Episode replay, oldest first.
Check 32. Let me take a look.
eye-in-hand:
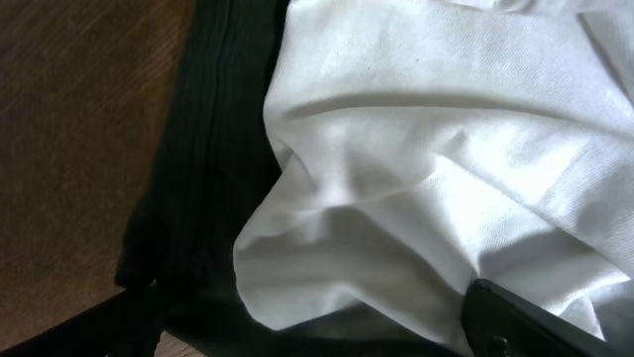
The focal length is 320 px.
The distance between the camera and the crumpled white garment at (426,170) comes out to 0.087 meters.
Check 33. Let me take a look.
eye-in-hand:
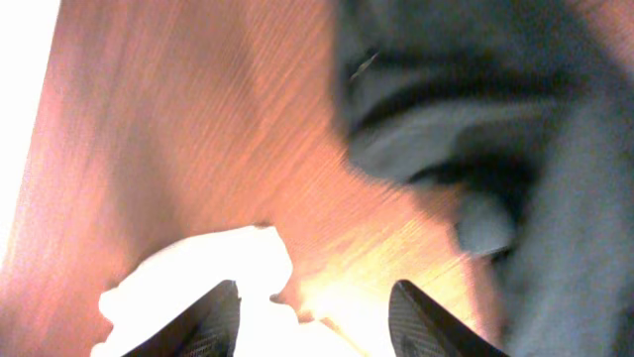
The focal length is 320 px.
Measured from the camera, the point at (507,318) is 0.267 meters away.
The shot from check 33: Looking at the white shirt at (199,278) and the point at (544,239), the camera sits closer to the point at (544,239).
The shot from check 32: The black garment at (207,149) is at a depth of 0.102 meters.
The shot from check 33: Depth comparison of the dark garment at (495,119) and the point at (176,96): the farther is the point at (176,96).
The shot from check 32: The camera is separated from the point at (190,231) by 0.105 meters.
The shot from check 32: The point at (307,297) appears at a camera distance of 0.096 meters.
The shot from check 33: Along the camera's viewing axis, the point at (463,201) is 0.262 meters out.
